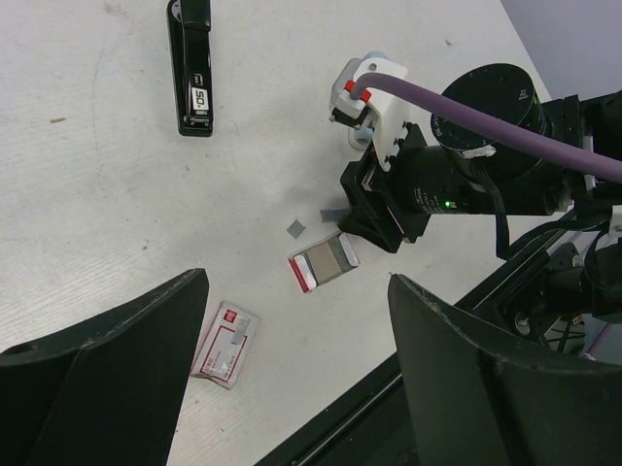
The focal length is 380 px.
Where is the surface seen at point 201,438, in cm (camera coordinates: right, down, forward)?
(-9.1, 17.0, 32.0)

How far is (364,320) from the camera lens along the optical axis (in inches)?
16.04

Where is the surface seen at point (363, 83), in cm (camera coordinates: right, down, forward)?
(3.3, -9.2, 22.6)

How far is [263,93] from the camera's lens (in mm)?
415

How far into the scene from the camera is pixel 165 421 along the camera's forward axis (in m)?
0.111

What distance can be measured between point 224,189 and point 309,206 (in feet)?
0.301

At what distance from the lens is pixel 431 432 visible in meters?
0.097

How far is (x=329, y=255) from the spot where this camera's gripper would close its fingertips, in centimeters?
25.7

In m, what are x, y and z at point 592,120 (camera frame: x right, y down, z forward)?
(0.171, -0.070, 0.227)

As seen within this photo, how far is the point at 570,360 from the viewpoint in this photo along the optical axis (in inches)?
2.66

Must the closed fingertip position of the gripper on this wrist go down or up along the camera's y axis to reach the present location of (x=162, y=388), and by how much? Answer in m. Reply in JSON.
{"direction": "down", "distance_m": 0.026}

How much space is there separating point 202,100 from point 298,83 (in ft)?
0.447

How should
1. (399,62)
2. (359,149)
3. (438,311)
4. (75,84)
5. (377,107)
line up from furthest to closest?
(399,62), (359,149), (75,84), (377,107), (438,311)

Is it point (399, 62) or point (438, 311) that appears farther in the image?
point (399, 62)

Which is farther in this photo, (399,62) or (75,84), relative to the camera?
(399,62)

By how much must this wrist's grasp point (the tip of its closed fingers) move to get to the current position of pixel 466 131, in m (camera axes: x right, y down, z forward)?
(0.092, -0.075, 0.059)

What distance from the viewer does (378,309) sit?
0.417 m

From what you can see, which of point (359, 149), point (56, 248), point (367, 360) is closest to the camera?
point (56, 248)

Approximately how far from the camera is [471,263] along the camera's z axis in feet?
1.608

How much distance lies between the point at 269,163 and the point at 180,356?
302 mm

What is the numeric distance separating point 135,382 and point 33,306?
26.2cm

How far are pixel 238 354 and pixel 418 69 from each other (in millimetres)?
441

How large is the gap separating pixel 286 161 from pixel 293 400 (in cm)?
24.0

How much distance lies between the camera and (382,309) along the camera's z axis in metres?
0.419

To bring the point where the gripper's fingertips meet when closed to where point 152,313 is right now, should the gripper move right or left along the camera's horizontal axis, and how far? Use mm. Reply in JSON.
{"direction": "left", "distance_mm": 36}

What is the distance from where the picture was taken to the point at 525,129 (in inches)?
7.66

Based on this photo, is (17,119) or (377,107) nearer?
(377,107)
